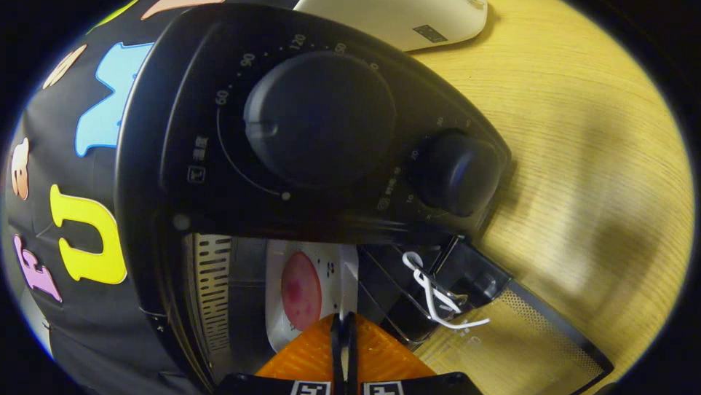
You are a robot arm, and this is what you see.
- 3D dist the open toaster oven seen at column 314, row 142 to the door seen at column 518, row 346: 18 cm
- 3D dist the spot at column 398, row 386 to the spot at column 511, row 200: 15 cm
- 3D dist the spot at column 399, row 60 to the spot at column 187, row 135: 7 cm
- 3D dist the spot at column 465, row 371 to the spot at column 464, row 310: 9 cm
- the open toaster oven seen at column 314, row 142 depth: 6 cm
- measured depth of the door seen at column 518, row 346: 10 cm
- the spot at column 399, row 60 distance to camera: 7 cm
